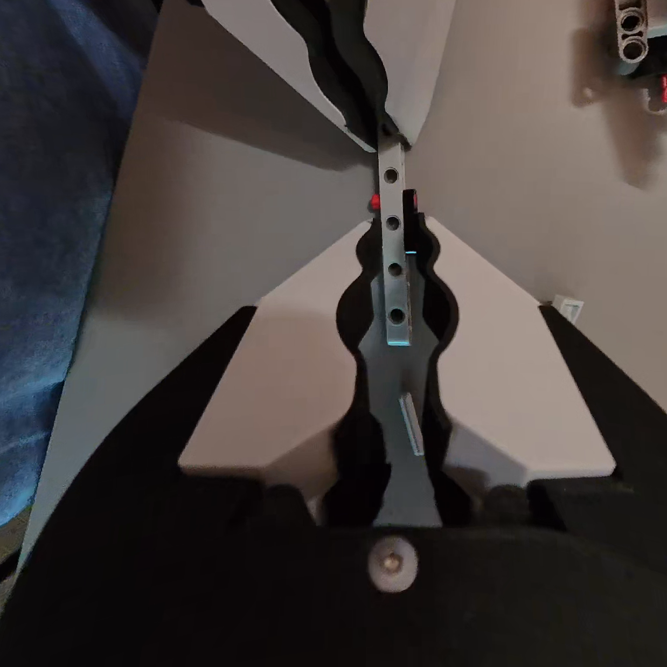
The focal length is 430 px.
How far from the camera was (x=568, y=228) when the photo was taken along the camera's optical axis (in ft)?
0.431

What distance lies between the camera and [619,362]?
0.451 ft

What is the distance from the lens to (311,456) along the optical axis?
7.2cm

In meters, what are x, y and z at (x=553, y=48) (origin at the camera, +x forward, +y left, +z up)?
(0.118, -0.071, 0.092)

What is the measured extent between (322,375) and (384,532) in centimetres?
3.1

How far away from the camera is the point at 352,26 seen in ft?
0.376

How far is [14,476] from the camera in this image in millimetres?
224

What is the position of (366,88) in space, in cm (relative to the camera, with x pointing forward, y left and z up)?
(12.4, -1.1, 7.6)

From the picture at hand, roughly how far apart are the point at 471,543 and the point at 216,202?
15.4cm

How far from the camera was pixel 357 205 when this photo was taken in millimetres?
154

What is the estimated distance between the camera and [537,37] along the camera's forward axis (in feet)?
0.389

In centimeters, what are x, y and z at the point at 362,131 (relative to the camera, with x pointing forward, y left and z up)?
(12.9, -1.0, 6.5)

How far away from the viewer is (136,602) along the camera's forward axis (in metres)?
0.055

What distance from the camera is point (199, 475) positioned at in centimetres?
7.0
